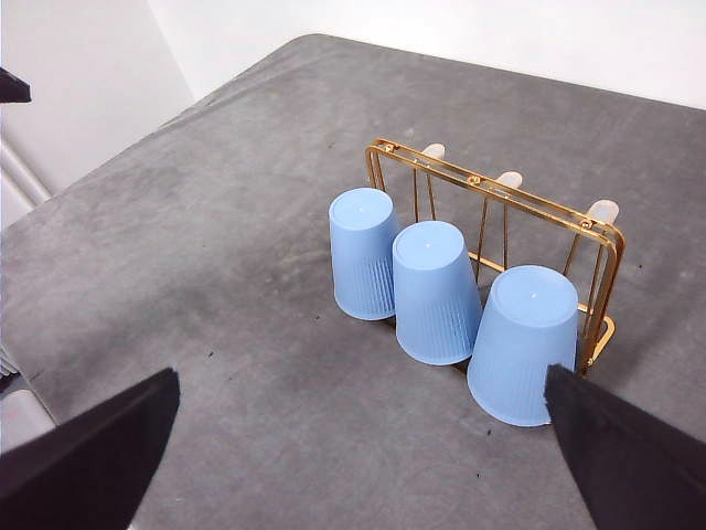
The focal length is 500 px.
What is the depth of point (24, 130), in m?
1.305
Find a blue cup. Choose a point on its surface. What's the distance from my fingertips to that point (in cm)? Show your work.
Where the fingertips would meet: pixel (365, 383), depth: about 12.3 cm
Blue cup: pixel (527, 322), depth: about 32.6 cm
Ahead = object depth - fingertip depth = 32.6 - 12.3 = 20.3 cm
Right of the fingertips: about 10.7 cm
Down from the fingertips: about 0.9 cm
Distance = sqrt(ahead^2 + right^2 + down^2) = sqrt(20.3^2 + 10.7^2 + 0.9^2) = 23.0 cm
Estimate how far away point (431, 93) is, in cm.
79.7
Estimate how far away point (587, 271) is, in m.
0.518
